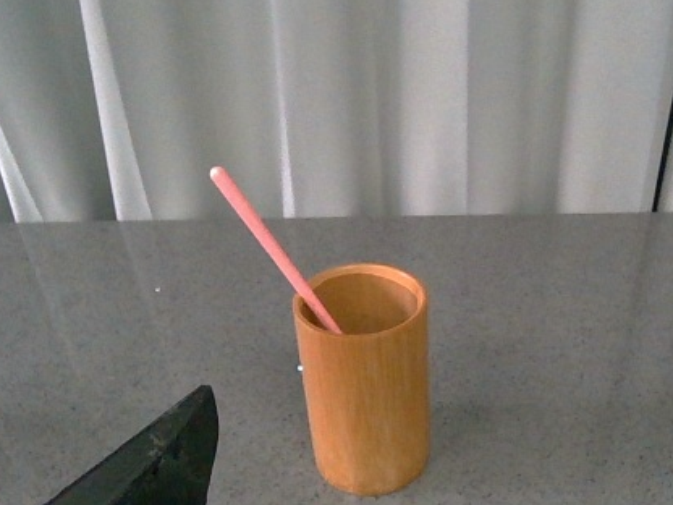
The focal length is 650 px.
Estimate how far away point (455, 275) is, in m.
0.648
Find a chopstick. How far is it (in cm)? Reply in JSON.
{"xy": [270, 245], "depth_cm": 35.6}
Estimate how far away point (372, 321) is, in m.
0.422
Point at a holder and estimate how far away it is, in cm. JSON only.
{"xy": [368, 390], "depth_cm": 36.1}
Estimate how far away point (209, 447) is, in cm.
9.6
